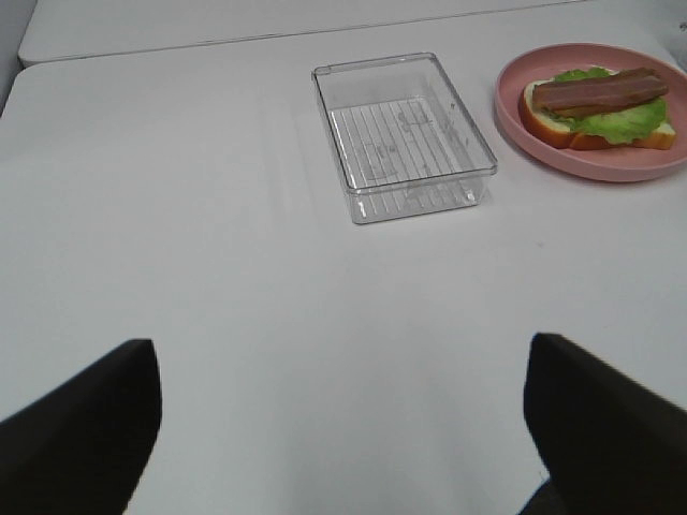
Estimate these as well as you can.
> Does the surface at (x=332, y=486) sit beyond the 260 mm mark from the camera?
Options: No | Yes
Yes
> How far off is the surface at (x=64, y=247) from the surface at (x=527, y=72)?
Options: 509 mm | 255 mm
509 mm
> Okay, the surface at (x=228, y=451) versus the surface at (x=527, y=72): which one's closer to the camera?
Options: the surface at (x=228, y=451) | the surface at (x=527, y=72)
the surface at (x=228, y=451)
